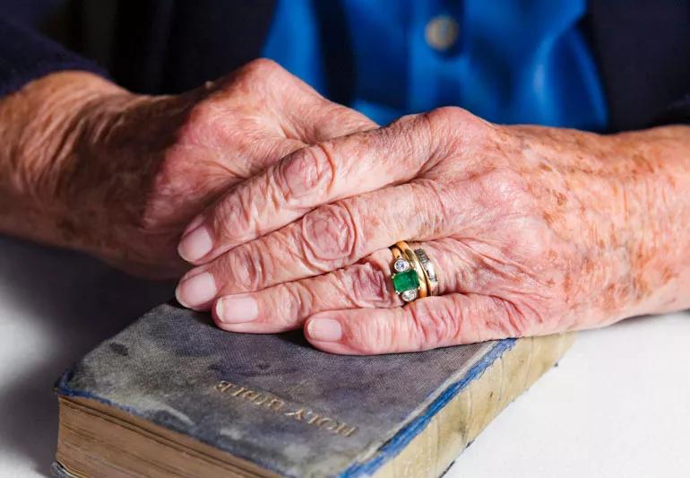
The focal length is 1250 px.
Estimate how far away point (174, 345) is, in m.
0.387
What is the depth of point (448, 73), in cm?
53.3
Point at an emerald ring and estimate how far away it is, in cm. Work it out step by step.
Location: (410, 273)
Edge pixels: (398, 242), (419, 298)
Apparent size = sqrt((419 - 398)**2 + (298 - 242)**2) = 60 px
Physical size ~ 1.9 cm
Distance from the camera = focal length * physical size / apparent size = 1250 * 1.9 / 60 = 39.6 cm
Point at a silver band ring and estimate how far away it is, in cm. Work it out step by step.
Location: (428, 271)
Edge pixels: (419, 248), (436, 294)
Apparent size = sqrt((436 - 419)**2 + (294 - 248)**2) = 49 px
Physical size ~ 1.6 cm
Distance from the camera = focal length * physical size / apparent size = 1250 * 1.6 / 49 = 40.8 cm
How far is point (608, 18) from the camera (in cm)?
50.5
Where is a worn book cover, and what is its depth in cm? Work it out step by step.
Location: (280, 401)
Edge pixels: (61, 408), (566, 347)
Apparent size = sqrt((566 - 61)**2 + (408 - 347)**2) = 509 px
Physical size ~ 15.0 cm
Distance from the camera = focal length * physical size / apparent size = 1250 * 15.0 / 509 = 36.8 cm
